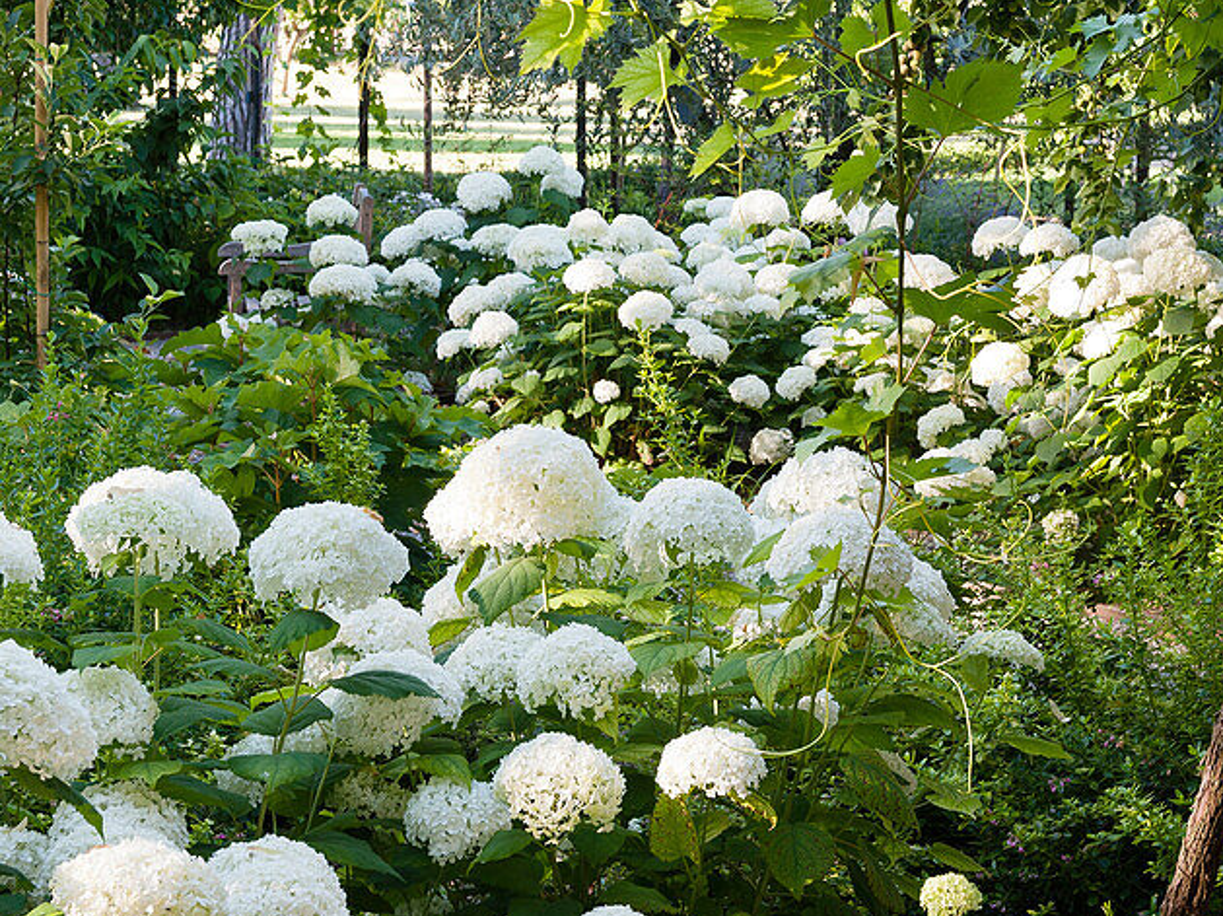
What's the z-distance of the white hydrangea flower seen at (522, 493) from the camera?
Approx. 2789 millimetres.
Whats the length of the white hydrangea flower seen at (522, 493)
Approx. 235 millimetres.
